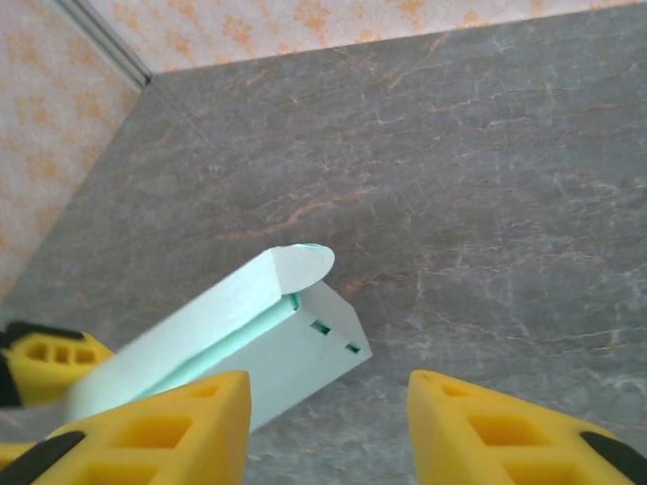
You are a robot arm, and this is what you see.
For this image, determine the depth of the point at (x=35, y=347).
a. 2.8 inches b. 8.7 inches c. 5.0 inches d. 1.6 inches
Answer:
b
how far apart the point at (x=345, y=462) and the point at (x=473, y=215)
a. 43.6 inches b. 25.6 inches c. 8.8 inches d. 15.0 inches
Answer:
c
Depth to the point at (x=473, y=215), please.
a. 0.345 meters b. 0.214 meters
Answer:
a
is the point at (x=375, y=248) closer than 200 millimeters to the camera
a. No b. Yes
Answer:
a
